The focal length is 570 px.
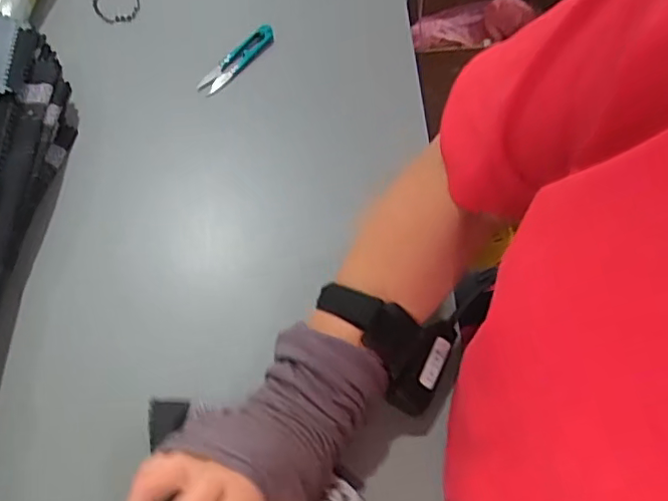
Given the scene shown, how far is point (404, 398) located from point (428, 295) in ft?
0.26

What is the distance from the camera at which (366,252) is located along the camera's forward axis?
1.365 feet

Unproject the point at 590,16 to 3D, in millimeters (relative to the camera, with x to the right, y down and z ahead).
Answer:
(122, -113, 324)

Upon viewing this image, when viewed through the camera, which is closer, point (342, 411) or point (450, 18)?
point (342, 411)

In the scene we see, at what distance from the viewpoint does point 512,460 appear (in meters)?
0.31

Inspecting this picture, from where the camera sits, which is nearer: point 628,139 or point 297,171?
point 628,139

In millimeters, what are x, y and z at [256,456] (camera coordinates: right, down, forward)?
(-46, 122, 325)

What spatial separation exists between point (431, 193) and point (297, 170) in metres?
0.35

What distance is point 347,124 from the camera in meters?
0.74

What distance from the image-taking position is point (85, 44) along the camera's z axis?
634 millimetres

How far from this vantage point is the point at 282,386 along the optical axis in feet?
1.29

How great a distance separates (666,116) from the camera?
0.27 m

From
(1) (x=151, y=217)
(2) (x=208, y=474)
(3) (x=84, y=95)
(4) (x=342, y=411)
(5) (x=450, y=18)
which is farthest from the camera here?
(5) (x=450, y=18)

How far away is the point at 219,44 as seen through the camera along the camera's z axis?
676 mm

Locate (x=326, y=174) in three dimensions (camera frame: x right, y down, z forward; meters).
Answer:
(-0.014, -0.094, 0.755)

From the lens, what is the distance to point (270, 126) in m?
0.70

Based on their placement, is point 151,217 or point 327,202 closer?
point 151,217

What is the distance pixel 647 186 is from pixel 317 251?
22.02 inches

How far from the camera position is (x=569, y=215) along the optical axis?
0.28m

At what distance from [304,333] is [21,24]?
458mm

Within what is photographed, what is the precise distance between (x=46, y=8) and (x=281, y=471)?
23.71 inches

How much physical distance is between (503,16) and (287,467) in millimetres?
916

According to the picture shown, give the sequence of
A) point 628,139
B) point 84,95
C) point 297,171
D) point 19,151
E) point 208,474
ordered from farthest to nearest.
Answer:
point 297,171, point 84,95, point 19,151, point 208,474, point 628,139
